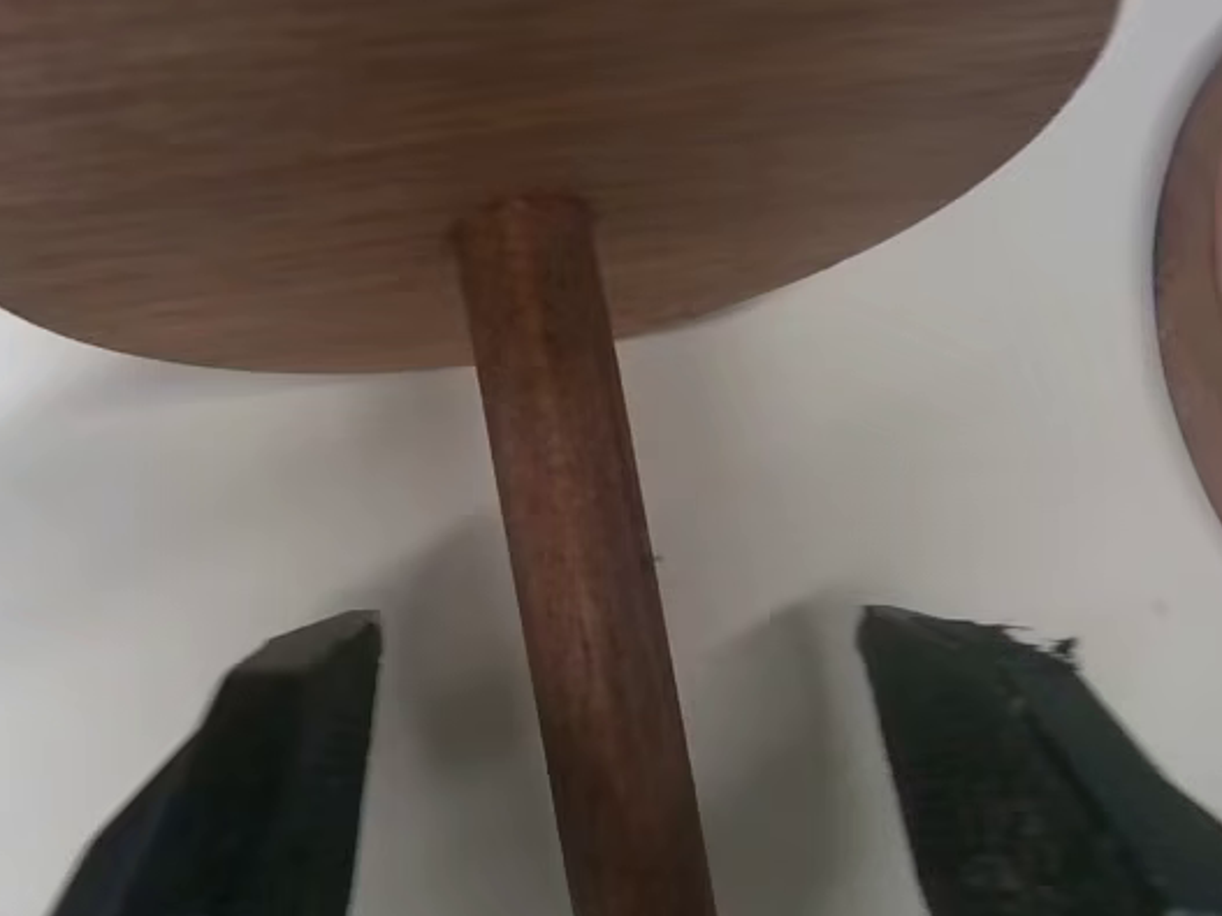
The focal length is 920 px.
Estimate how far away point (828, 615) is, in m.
0.111
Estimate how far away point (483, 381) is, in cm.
8.8
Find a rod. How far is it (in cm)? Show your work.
Pixel: (585, 694)
Edge pixels: (531, 670), (668, 646)
Size in pixels = sqrt((668 - 531)^2 + (670 - 646)^2) = 139 px
Real size: about 1.2 cm
Distance = focal length * real size / size in pixels = 920 * 1.2 / 139 = 7.9 cm
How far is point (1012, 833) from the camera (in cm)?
7.0
